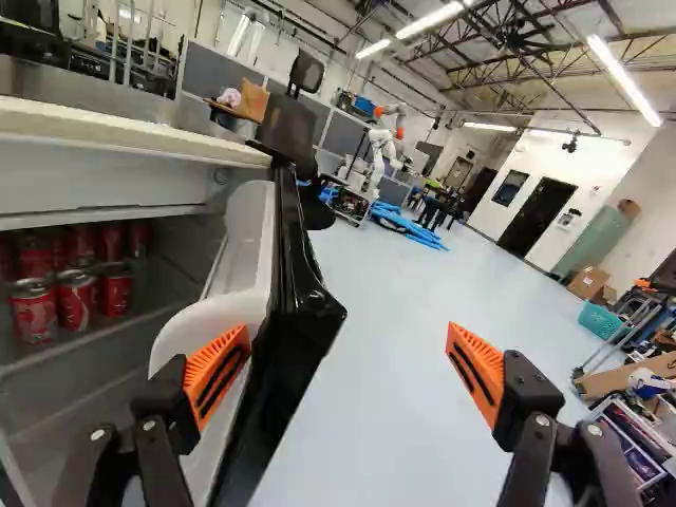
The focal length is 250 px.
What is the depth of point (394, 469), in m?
0.872
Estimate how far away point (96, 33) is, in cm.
420.3
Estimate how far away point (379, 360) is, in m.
1.307
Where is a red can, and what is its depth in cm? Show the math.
Pixel: (76, 289)
Opposite edges: (77, 269), (77, 331)
Size in pixels = 331 - 269 = 62 px
Actual size ≈ 11.3 cm
Distance = focal length * actual size / size in pixels = 250 * 11.3 / 62 = 45.6 cm
